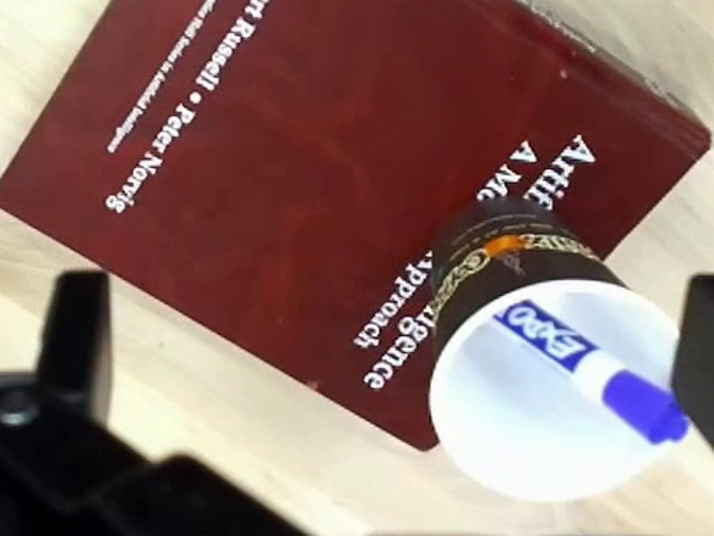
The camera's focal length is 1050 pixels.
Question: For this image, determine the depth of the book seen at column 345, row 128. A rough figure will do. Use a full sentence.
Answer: From the viewpoint of this photo, the book seen at column 345, row 128 is 445 millimetres away.

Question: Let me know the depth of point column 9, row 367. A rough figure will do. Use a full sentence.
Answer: Along the camera's viewing axis, point column 9, row 367 is 540 millimetres out.

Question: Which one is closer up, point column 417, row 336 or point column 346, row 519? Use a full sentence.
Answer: Between point column 417, row 336 and point column 346, row 519, the one more in the foreground is point column 417, row 336.

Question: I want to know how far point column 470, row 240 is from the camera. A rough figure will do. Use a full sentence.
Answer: The range from the camera to point column 470, row 240 is 433 millimetres.

